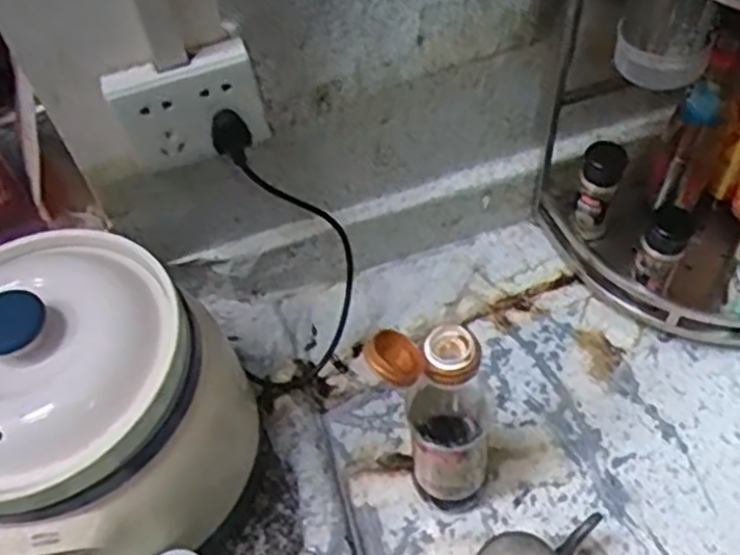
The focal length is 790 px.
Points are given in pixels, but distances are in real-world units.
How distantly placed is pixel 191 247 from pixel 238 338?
101 millimetres

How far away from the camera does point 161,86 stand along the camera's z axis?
0.579 metres

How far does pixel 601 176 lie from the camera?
29.21 inches

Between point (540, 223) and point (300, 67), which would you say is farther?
point (540, 223)

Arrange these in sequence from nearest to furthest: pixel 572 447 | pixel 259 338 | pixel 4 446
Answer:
pixel 4 446 < pixel 572 447 < pixel 259 338

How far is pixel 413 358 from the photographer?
1.635 ft

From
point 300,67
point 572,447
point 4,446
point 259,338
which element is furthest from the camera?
point 259,338

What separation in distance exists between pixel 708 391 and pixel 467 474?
250mm

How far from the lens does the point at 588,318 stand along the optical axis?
768 mm

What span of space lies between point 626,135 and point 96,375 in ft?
1.856

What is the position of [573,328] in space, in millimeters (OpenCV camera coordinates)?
(199, 50, 765)

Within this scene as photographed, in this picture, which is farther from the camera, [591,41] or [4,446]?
[591,41]

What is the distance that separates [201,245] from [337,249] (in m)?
0.133

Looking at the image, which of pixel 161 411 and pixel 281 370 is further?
pixel 281 370

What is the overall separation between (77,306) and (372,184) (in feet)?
1.004

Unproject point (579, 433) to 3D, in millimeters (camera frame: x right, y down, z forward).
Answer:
(188, 141, 701)

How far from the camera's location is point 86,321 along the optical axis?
1.781 feet

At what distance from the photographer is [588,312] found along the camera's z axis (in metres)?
0.772

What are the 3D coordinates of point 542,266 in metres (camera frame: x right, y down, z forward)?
(0.179, -0.011, 0.816)

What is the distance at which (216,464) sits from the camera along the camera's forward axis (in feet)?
2.008

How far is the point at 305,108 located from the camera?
0.658 metres

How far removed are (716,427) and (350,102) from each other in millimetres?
433

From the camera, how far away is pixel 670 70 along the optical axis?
24.14 inches
